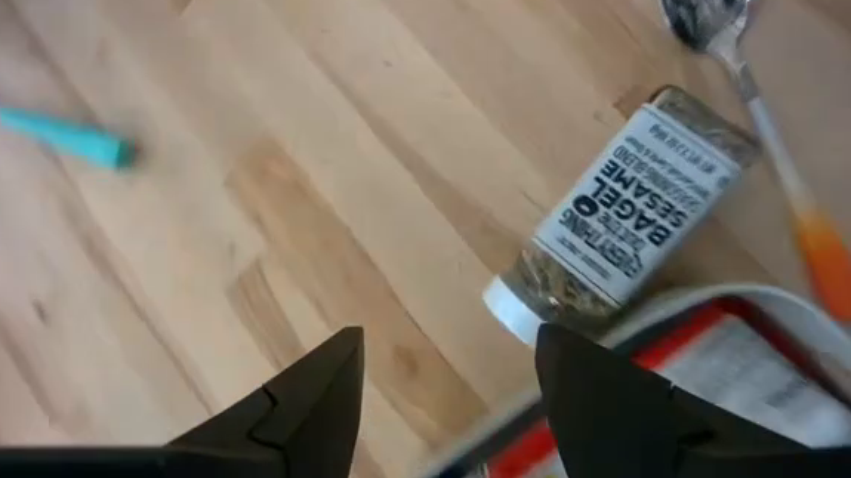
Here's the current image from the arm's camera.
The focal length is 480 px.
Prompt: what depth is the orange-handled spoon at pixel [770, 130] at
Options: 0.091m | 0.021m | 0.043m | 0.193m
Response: 0.193m

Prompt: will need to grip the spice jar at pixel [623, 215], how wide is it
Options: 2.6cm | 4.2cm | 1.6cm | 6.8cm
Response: 4.2cm

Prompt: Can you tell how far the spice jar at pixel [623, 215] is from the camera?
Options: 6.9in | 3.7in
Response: 6.9in

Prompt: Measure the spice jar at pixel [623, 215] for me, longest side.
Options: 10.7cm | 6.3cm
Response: 10.7cm

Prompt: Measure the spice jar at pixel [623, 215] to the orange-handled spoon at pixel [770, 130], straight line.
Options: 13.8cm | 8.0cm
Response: 8.0cm

